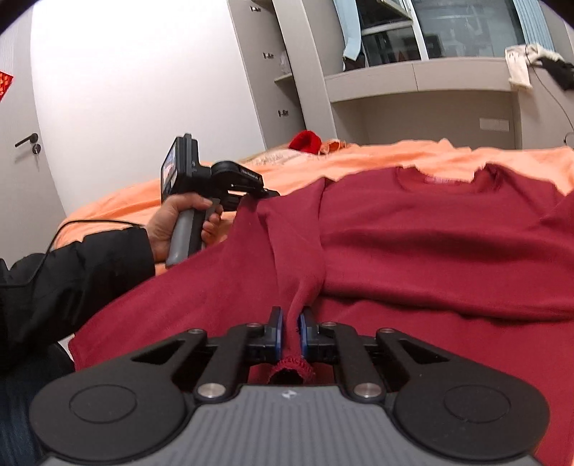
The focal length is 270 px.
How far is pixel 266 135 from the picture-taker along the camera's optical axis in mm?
2138

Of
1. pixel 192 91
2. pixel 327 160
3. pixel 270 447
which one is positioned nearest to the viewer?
pixel 270 447

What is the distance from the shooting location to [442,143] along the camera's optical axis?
101.2cm

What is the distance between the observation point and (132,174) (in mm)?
1483

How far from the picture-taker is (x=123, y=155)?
1.40 m

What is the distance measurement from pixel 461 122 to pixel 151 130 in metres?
2.33

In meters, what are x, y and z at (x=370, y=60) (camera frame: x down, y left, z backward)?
(-1.806, -0.755, -1.970)

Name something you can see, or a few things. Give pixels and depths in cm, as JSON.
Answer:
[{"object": "ledge", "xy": [478, 75], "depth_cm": 103.5}, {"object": "orange bed sheet", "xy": [466, 154], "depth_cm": 48.2}, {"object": "dark red long-sleeved sweater", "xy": [413, 233], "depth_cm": 23.3}, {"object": "bright red garment", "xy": [305, 142], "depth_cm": 139.4}]

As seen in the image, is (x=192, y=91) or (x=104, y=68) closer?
(x=104, y=68)

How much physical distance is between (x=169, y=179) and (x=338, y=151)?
1149mm

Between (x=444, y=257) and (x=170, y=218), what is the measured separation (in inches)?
13.38

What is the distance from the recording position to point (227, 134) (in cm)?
190.4

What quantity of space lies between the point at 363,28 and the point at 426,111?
1029 mm

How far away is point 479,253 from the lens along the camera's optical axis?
19.6cm

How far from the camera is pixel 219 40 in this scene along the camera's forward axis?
5.255ft

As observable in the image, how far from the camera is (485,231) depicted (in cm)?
20.1

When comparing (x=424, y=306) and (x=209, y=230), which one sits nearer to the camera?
(x=424, y=306)

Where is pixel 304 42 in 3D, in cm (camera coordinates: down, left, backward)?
(-164.2, -11.2, -162.6)
